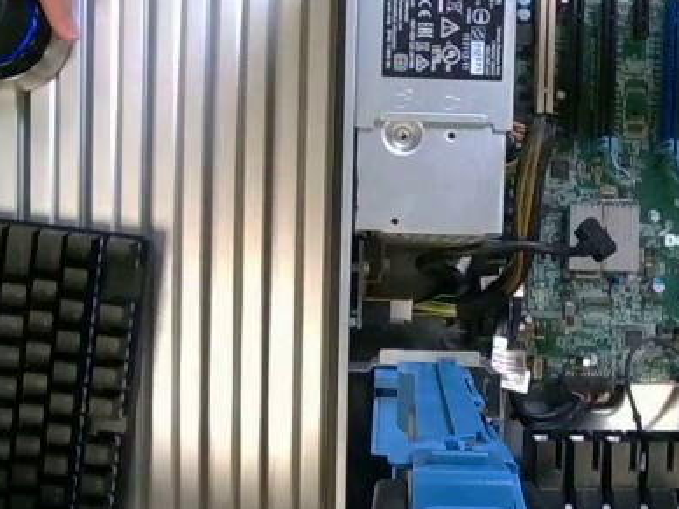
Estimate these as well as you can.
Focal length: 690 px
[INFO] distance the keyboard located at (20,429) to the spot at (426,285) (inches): 10.6
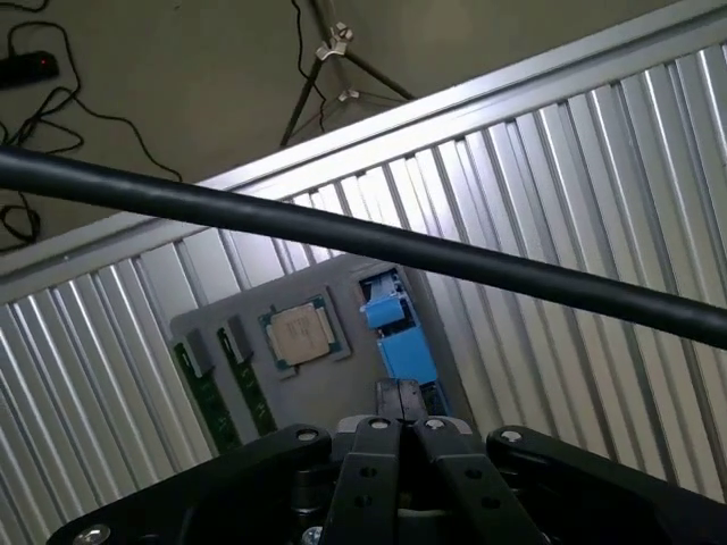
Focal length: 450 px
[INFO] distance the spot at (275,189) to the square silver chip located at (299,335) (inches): 4.7
